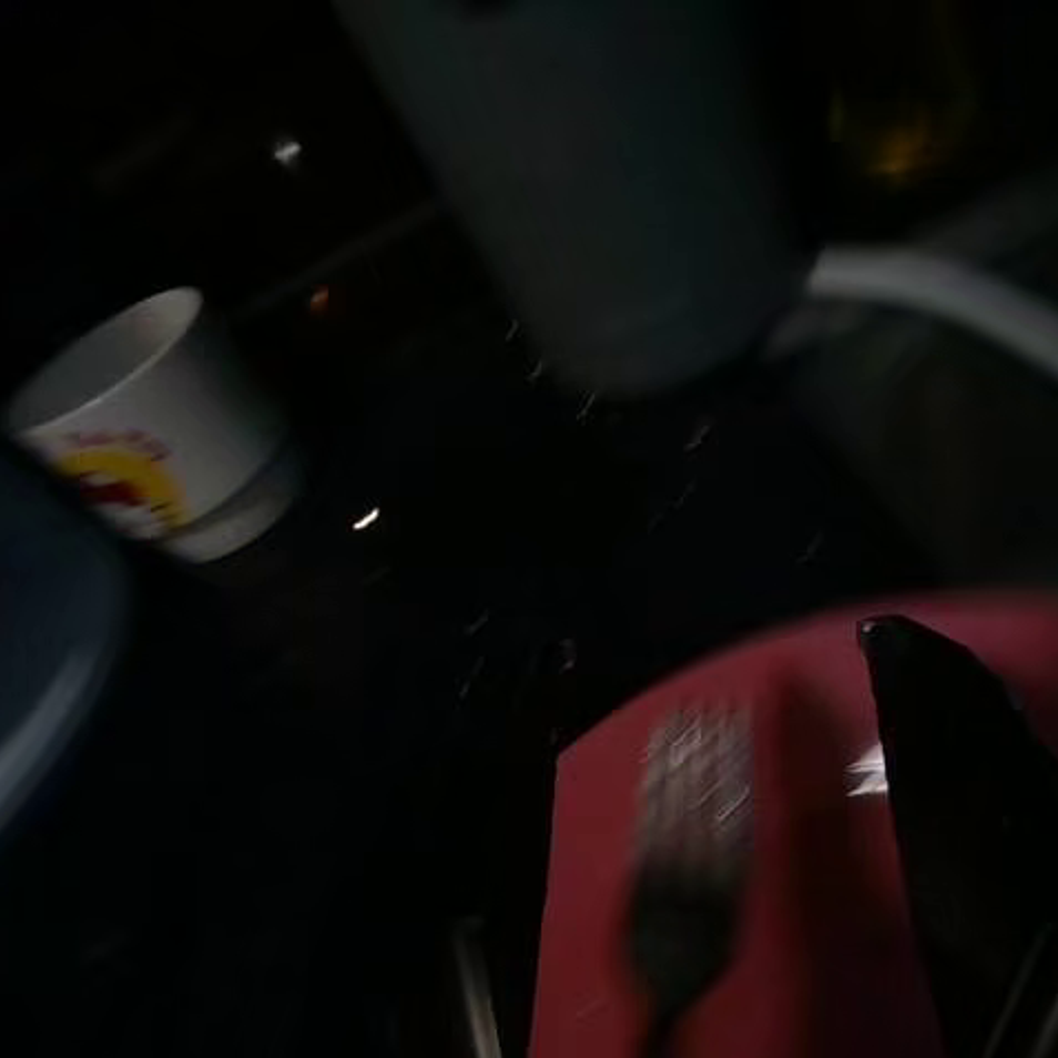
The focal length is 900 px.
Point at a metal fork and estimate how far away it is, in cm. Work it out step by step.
Pixel: (695, 799)
Opposite edges: (635, 880), (741, 890)
Apparent size = sqrt((741 - 635)^2 + (890 - 880)^2) = 106 px
Real size: about 2.1 cm
Distance from the camera = focal length * real size / apparent size = 900 * 2.1 / 106 = 17.8 cm
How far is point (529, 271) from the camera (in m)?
0.302
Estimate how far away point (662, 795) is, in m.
0.188
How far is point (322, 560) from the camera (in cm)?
34.1
